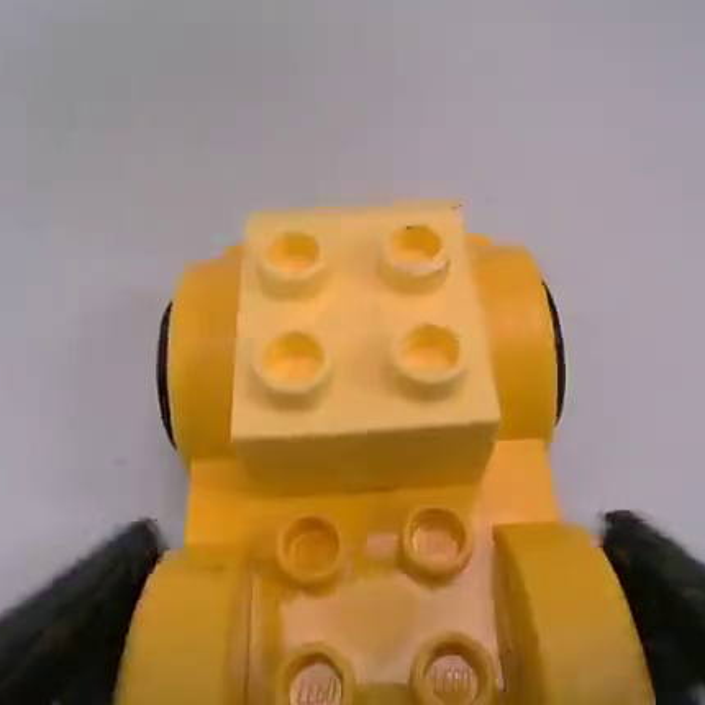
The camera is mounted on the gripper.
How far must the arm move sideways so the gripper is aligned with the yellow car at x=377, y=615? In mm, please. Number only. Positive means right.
-1
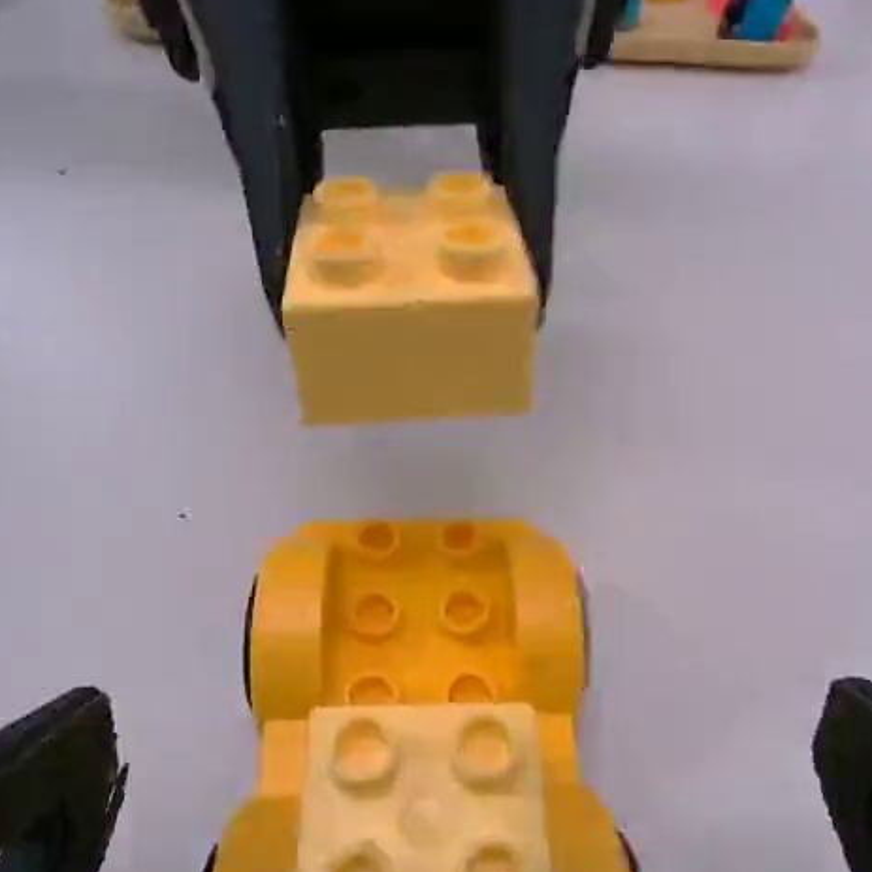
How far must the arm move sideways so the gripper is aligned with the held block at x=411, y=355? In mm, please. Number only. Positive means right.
-8
